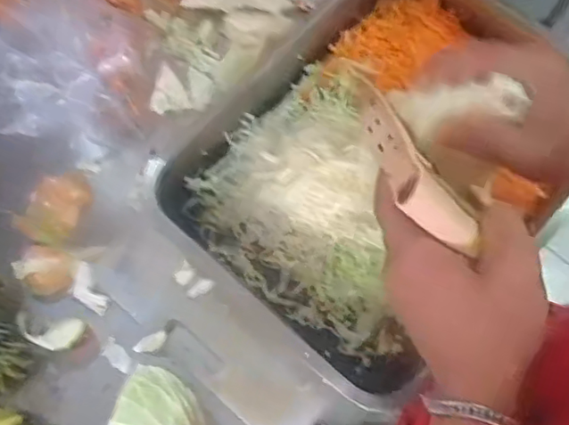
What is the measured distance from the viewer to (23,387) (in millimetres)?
558

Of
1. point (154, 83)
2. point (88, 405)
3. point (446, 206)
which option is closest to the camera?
point (446, 206)

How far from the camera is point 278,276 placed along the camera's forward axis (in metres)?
0.590

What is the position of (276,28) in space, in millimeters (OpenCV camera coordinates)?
(-9, -218, 680)

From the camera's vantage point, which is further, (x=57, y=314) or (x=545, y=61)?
(x=57, y=314)

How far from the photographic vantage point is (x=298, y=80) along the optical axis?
2.131ft

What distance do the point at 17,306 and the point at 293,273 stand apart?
0.285 metres

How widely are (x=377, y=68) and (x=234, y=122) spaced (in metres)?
0.177

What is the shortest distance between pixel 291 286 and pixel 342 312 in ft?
0.195

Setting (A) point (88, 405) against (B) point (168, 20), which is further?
(B) point (168, 20)

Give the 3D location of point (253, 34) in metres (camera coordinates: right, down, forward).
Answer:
(-0.036, -0.210, 0.674)

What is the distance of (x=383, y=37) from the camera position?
0.662m

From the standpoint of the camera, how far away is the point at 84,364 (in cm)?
57.0

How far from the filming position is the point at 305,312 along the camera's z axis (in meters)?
0.582

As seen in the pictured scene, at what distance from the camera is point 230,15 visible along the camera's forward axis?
26.54 inches

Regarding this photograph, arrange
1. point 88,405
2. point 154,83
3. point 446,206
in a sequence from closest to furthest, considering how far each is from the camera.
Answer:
point 446,206, point 88,405, point 154,83

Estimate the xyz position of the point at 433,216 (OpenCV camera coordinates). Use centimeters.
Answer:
(8.2, 0.2, 30.8)

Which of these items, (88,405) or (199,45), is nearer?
(88,405)

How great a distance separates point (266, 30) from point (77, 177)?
27.8 cm

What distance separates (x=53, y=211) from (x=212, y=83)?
0.762ft

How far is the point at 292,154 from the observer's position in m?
0.569

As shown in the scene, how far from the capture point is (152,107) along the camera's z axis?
0.650 metres

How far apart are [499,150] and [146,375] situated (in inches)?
14.12
